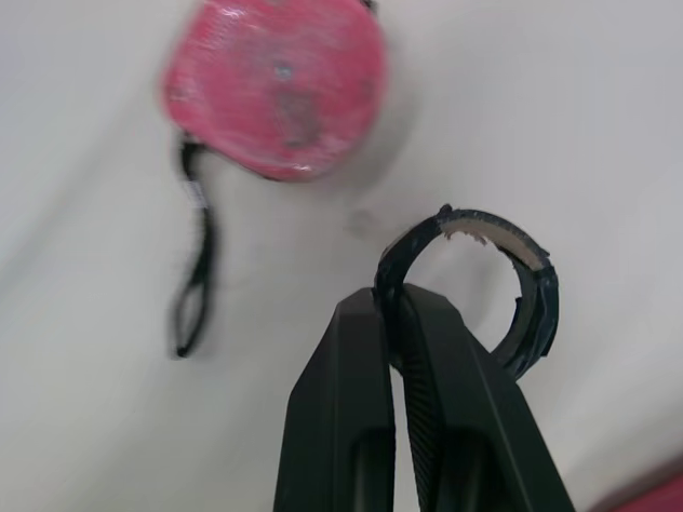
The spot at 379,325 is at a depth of 76 millimeters.
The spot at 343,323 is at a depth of 77 millimeters.
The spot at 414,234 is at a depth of 94 millimeters.
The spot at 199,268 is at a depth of 138 millimeters.
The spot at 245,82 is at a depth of 124 millimeters.
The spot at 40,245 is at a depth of 139 millimeters.
